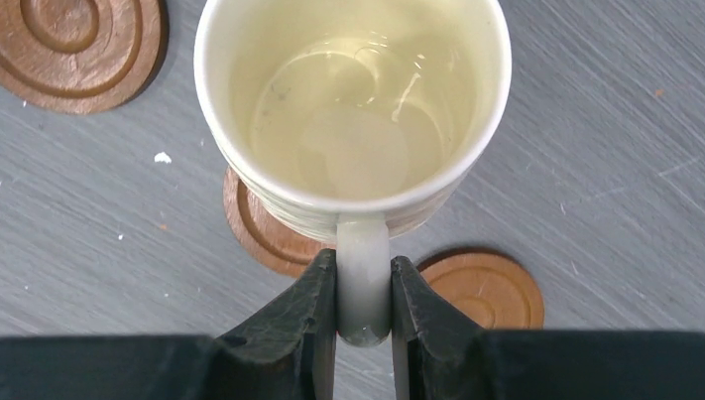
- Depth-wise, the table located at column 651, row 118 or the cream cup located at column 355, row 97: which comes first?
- The cream cup
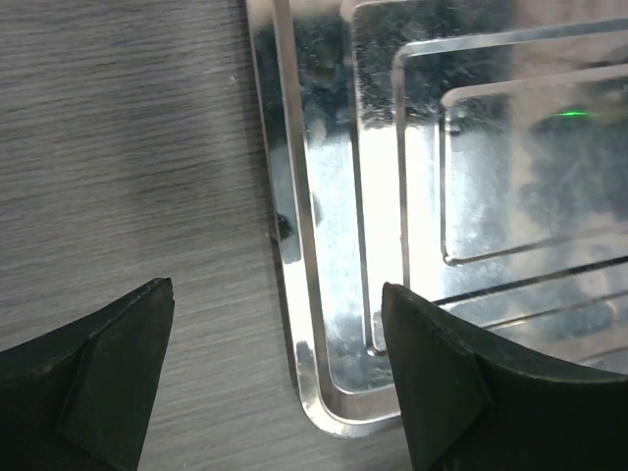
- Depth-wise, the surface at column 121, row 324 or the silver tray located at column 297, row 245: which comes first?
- The surface at column 121, row 324
